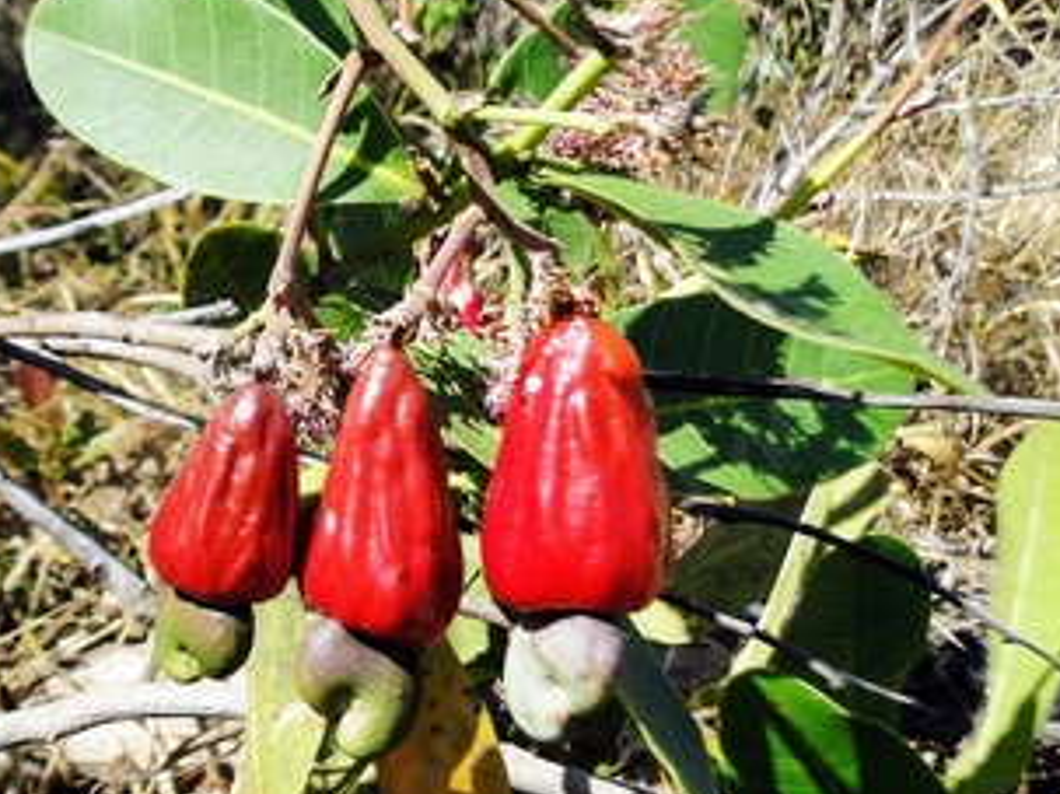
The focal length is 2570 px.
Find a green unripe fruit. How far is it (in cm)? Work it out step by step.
Pixel: (358, 687)
Endpoints: (309, 627), (400, 739)
Size in pixels = √((400 − 309)² + (739 − 627)²) = 144 px
True size ≈ 3.2 cm
Depth = focal length × true size / size in pixels = 2570 × 3.2 / 144 = 57.1 cm
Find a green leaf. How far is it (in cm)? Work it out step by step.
Pixel: (771, 271)
Endpoints: (543, 173), (977, 386)
Size in pixels = √((977 − 543)² + (386 − 173)²) = 483 px
True size ≈ 10.8 cm
Depth = focal length × true size / size in pixels = 2570 × 10.8 / 483 = 57.5 cm
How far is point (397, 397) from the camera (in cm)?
57.2
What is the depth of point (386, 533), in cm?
56.6
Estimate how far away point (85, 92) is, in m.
0.667
